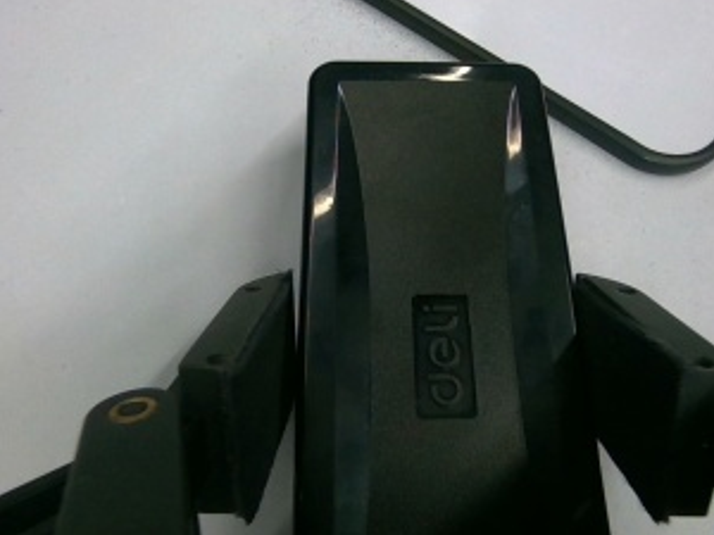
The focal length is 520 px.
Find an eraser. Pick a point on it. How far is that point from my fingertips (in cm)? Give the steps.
Where the fingertips would meet: at (432, 312), depth ~ 11.4 cm
Eraser: at (431, 315), depth ~ 8.2 cm
Forward = object depth - fingertip depth = 8.2 - 11.4 = -3.2 cm
Right of the fingertips ~ -0.3 cm
Down from the fingertips ~ -0.2 cm
Straight-line distance = sqrt(forward**2 + right**2 + down**2) = sqrt((-3.2)**2 + (-0.3)**2 + (-0.2)**2) = 3.2 cm
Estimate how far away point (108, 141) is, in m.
0.134
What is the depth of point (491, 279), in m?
0.085
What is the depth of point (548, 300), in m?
0.084
